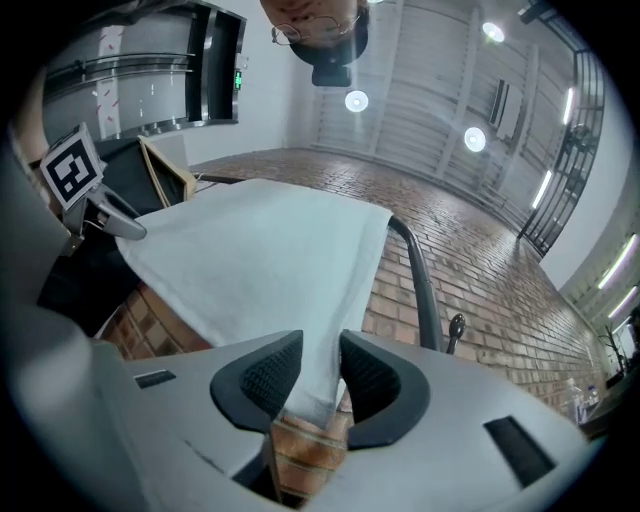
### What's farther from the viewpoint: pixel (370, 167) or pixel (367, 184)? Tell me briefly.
Pixel (370, 167) is the more distant one.

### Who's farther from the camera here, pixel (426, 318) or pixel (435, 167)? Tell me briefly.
It would be pixel (435, 167).

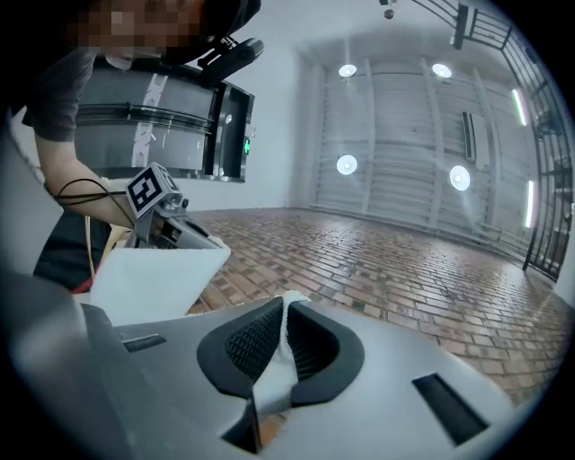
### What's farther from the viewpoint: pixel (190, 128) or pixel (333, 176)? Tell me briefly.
Pixel (333, 176) is the more distant one.

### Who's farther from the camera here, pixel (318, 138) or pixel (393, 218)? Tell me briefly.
It would be pixel (318, 138).

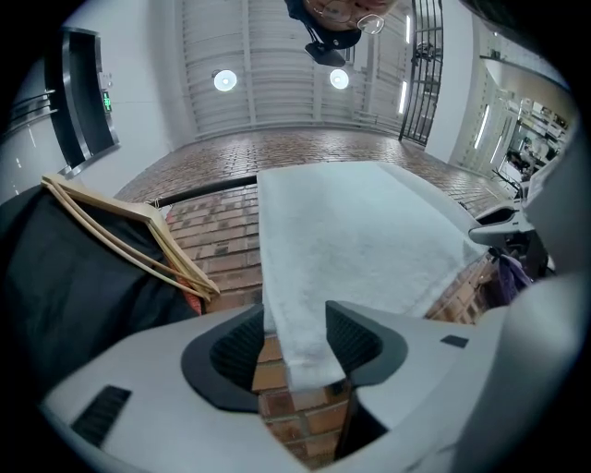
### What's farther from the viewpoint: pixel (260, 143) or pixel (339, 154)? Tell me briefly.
Pixel (260, 143) is the more distant one.

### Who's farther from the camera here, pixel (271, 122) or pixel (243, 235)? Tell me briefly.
It would be pixel (271, 122).

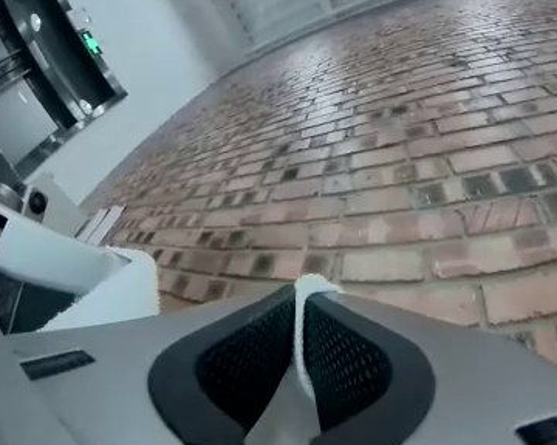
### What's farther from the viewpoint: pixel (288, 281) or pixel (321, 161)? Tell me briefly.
Pixel (321, 161) is the more distant one.

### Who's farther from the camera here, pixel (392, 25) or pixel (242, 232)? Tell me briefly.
It would be pixel (392, 25).

